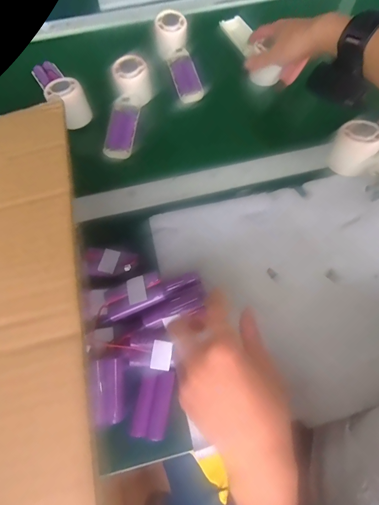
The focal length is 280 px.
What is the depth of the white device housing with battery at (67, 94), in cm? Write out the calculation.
Opposite edges: (42, 63), (88, 124)
Physical size ≈ 12.6 cm
Apparent size = √((88 - 42)² + (124 - 63)²) = 76 px
Distance from the camera = focal length × physical size / apparent size = 280 × 12.6 / 76 = 46.4 cm
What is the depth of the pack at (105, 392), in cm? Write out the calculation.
Opposite edges: (107, 357), (108, 427)
Physical size ≈ 7.4 cm
Apparent size = √((108 - 107)² + (427 - 357)²) = 70 px
Distance from the camera = focal length × physical size / apparent size = 280 × 7.4 / 70 = 29.6 cm
